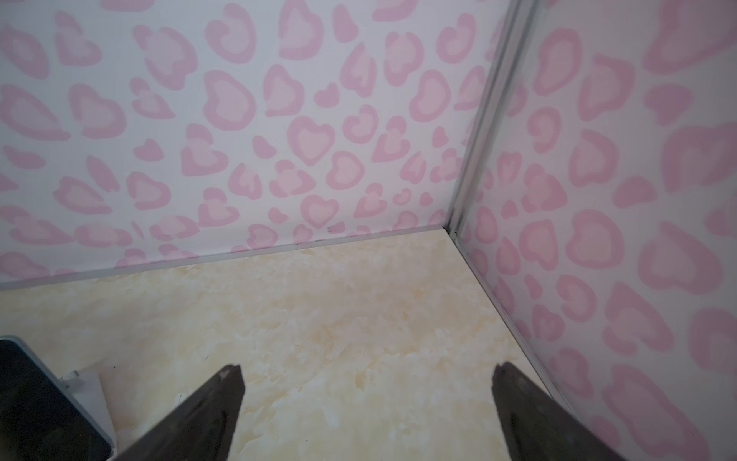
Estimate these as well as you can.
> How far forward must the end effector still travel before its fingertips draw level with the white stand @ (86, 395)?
0.128 metres
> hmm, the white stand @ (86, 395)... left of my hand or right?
Left
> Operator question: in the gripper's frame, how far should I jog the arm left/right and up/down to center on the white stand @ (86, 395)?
Left by 0.335 metres, then down by 0.211 metres
